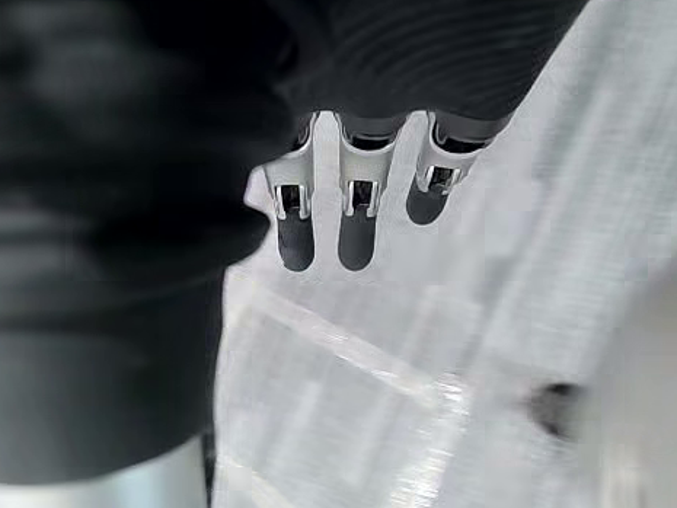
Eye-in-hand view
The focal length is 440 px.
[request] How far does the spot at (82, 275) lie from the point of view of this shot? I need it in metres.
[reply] 0.045 m
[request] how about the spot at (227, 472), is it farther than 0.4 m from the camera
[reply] Yes
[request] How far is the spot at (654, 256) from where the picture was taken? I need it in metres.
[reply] 0.490 m
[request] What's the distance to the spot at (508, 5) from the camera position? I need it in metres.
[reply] 0.069 m
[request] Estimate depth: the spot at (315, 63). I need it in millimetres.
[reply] 72 mm
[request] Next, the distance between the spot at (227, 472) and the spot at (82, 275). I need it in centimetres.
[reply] 74.9 cm
